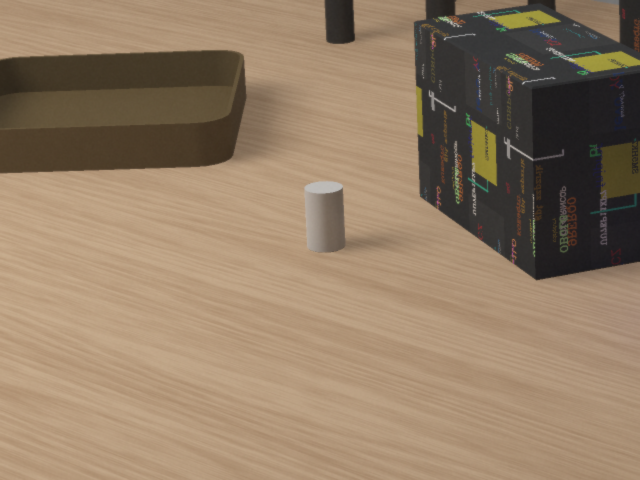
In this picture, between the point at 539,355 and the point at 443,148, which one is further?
the point at 443,148

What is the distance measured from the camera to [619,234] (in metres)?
1.09

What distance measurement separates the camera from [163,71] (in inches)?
54.31

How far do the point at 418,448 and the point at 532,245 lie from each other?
0.585 feet

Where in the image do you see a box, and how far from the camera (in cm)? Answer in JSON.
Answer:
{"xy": [531, 136], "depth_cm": 106.4}

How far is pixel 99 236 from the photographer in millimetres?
1165

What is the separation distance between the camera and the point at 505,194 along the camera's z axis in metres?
1.10

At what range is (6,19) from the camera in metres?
1.55

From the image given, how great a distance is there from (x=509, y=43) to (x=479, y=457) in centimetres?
26.4

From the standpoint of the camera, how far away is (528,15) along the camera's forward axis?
116.7 centimetres

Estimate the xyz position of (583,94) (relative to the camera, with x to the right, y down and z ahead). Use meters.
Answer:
(0.109, -0.060, 1.066)

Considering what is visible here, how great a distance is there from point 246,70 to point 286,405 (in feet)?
1.56

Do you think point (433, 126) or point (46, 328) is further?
point (433, 126)

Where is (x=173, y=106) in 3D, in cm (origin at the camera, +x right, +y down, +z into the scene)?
(-7.7, -7.0, 134.7)

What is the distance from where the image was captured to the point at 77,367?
40.01 inches

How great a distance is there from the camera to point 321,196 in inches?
44.14

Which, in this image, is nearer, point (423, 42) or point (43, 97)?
point (423, 42)

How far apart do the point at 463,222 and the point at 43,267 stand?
0.617ft
